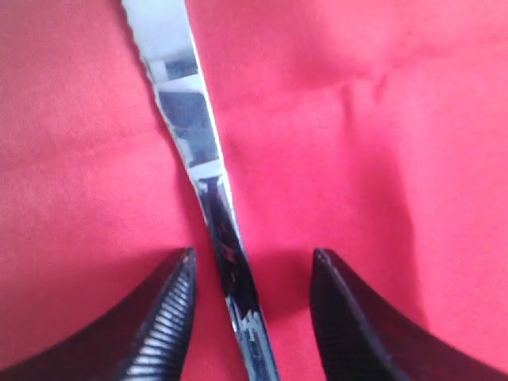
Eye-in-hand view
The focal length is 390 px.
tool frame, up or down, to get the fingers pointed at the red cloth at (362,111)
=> To aim directly at the red cloth at (362,111), the end effector must shift, in its own frame, up.
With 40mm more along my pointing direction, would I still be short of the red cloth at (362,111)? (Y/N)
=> N
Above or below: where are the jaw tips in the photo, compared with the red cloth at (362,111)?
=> In the photo, the jaw tips are below the red cloth at (362,111).
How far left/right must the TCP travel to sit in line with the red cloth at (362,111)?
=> Roughly 3.2cm to the right for the red cloth at (362,111).
